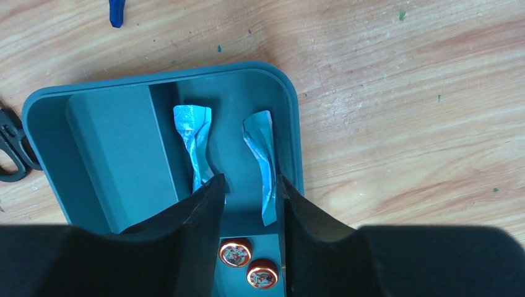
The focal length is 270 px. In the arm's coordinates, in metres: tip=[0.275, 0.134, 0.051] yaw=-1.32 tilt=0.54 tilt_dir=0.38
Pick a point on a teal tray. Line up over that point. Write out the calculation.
Teal tray: pixel (104, 137)
Where the gripper would land: (255, 160)
Offset right in the image ≈ -0.102 m
Offset up in the image ≈ 0.014 m
Image right, in the arm's axes = (cos(yaw), sin(yaw)) = (cos(-1.32), sin(-1.32)) = (0.248, -0.969)
Image up, in the arm's axes = (-sin(yaw), cos(yaw)) = (0.969, 0.248)
Move = offset right × image right + offset up × image up = -0.102 × (0.248, -0.969) + 0.014 × (0.969, 0.248) = (-0.012, 0.102) m
Goal = tip + move = (0.275, 0.134) + (-0.012, 0.102) = (0.263, 0.236) m
Distance to move = √((-0.012)² + 0.102²) = 0.103 m
Lined up before moving (within 0.02 m)? 0.103 ≥ 0.02, so no
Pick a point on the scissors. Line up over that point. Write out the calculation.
Scissors: pixel (13, 139)
Where the gripper would land: (255, 160)
Offset right in the image ≈ -0.164 m
Offset up in the image ≈ 0.013 m
Image right, in the arm's axes = (cos(yaw), sin(yaw)) = (cos(-1.32), sin(-1.32)) = (0.248, -0.969)
Image up, in the arm's axes = (-sin(yaw), cos(yaw)) = (0.969, 0.248)
Move = offset right × image right + offset up × image up = -0.164 × (0.248, -0.969) + 0.013 × (0.969, 0.248) = (-0.028, 0.162) m
Goal = tip + move = (0.275, 0.134) + (-0.028, 0.162) = (0.247, 0.296) m
Distance to move = √((-0.028)² + 0.162²) = 0.164 m
Lined up before moving (within 0.02 m)? 0.164 ≥ 0.02, so no
